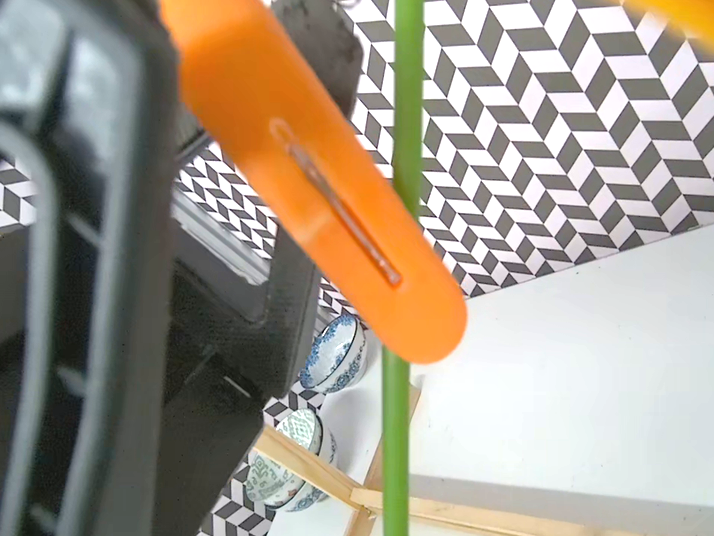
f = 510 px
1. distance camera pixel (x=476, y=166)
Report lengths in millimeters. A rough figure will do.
Its depth is about 489 mm.
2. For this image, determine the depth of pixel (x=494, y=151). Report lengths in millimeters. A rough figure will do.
470 mm, roughly.
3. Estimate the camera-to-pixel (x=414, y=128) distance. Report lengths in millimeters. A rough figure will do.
Looks like 82 mm.
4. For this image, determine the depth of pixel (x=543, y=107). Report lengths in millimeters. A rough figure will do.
422 mm from the camera.
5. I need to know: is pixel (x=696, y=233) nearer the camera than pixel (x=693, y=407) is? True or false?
false
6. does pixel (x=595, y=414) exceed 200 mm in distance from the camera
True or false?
true
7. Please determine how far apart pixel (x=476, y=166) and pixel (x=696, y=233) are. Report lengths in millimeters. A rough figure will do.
That's roughly 195 mm.
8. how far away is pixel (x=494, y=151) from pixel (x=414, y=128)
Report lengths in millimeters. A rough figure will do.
It's about 414 mm.
